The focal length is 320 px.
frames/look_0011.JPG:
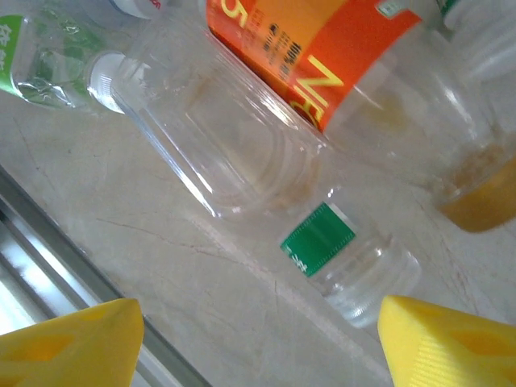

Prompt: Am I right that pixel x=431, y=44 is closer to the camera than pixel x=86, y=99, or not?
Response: yes

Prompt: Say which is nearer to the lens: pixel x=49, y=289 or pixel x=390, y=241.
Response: Pixel x=390, y=241 is closer.

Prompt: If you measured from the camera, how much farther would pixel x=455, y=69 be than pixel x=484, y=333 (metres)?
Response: Around 0.055 m deeper.

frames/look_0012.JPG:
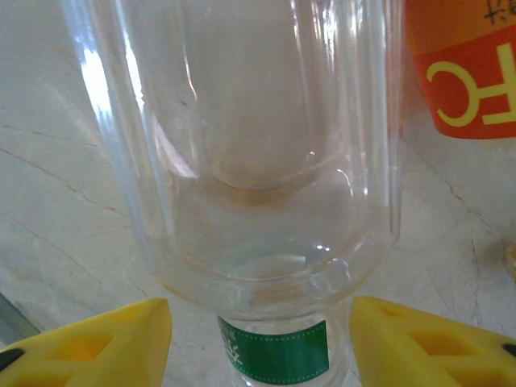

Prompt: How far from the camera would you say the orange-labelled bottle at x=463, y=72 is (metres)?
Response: Looks like 0.072 m.

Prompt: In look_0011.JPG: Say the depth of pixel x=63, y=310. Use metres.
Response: 0.243 m.

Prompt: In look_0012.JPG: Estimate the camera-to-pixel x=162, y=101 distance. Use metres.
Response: Looks like 0.109 m.

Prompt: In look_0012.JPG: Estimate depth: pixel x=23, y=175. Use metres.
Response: It's 0.115 m away.

